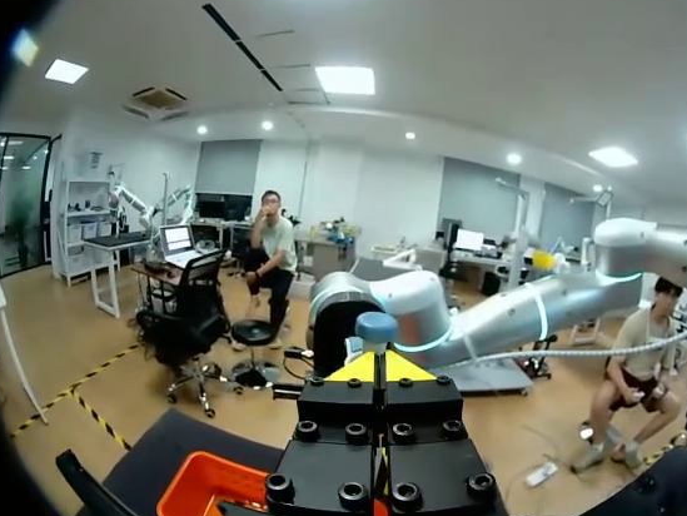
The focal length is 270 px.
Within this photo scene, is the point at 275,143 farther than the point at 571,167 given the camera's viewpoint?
Yes

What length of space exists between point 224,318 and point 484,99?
3.17m

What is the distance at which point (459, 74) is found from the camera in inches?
73.77

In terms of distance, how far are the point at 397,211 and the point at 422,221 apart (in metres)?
0.52

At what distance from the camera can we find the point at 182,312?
1.17 meters

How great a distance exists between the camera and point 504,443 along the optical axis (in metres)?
1.09

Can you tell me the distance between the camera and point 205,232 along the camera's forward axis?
4784 mm

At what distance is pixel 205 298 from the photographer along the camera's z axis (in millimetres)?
1461

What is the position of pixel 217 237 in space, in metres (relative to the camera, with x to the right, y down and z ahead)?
(-2.537, -0.397, 4.877)

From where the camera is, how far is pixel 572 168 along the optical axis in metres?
3.00

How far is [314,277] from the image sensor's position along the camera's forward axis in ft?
12.01

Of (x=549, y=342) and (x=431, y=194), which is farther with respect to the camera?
(x=431, y=194)

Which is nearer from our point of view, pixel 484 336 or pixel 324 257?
pixel 484 336

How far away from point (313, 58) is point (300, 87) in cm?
75.5

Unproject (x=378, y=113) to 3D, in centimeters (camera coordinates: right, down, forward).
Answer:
(41.4, -190.7, 311.2)

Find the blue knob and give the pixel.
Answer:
(376,327)

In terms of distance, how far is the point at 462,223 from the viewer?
4.80 metres

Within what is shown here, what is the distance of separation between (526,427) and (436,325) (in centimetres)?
170.9
